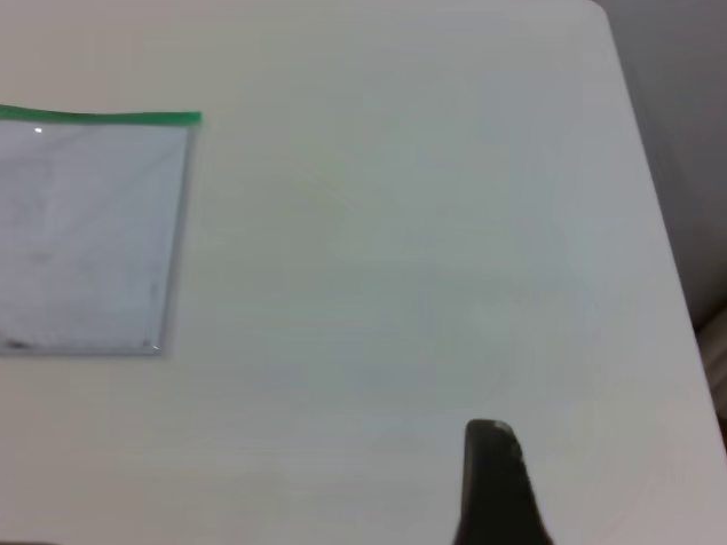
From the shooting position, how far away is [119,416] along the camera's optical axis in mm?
475

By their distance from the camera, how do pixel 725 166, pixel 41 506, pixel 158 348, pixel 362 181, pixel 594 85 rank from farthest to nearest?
pixel 725 166
pixel 594 85
pixel 362 181
pixel 158 348
pixel 41 506

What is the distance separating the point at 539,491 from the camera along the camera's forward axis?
0.467m

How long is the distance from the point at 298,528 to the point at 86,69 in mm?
454

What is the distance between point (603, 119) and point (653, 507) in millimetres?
357

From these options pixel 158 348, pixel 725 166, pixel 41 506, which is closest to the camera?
pixel 41 506

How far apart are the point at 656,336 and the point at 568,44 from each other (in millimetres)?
329

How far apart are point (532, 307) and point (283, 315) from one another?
0.193 m

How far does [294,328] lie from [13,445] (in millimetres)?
202

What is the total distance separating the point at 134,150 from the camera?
1.959 ft

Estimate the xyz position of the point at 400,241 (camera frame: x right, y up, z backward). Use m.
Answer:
(0.030, 0.026, -0.568)

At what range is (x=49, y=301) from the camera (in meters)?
0.516

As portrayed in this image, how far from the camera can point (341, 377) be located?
501 millimetres

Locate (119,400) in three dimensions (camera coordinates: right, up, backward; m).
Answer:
(-0.168, -0.088, -0.481)

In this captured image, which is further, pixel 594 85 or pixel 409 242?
pixel 594 85

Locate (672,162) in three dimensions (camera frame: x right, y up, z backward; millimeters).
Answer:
(421, 151, -963)

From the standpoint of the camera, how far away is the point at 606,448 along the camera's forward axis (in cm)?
48.7

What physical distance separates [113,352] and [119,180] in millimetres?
158

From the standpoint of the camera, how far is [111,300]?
1.707ft

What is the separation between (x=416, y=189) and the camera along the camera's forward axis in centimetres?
59.8

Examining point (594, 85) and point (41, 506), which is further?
point (594, 85)

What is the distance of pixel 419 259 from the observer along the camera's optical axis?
1.838 ft

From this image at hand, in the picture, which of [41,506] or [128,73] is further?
[128,73]
